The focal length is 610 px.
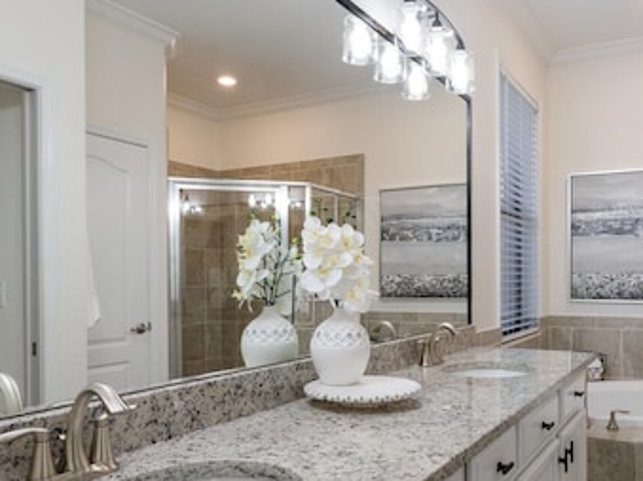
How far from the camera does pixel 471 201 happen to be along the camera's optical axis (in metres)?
2.56

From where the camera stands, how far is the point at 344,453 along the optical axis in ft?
3.37

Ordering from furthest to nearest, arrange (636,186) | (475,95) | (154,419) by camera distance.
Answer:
(636,186) > (475,95) > (154,419)

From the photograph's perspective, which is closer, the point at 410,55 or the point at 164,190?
the point at 164,190

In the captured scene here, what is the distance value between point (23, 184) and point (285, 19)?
0.87 m

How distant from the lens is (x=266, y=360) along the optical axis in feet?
4.86

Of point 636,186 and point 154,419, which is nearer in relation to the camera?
point 154,419

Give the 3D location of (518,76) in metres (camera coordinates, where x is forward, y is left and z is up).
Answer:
(3.31, -1.08, 0.89)

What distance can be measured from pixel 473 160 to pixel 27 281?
2.00 m

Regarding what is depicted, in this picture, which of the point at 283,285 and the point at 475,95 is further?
the point at 475,95

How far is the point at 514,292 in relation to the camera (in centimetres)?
319

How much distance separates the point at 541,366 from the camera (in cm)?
203

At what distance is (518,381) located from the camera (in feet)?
5.63

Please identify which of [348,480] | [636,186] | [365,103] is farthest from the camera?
[636,186]

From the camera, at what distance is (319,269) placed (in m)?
1.50

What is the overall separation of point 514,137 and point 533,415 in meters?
2.09

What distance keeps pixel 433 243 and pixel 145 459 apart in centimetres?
145

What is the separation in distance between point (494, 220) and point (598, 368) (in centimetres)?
122

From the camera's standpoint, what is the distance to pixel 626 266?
350 centimetres

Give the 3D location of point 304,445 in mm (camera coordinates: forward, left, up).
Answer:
(1075, 29, -366)

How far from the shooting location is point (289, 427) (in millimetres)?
1228

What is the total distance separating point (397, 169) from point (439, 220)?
30 cm

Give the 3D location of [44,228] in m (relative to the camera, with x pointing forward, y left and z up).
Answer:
(1.02, 0.43, 0.02)
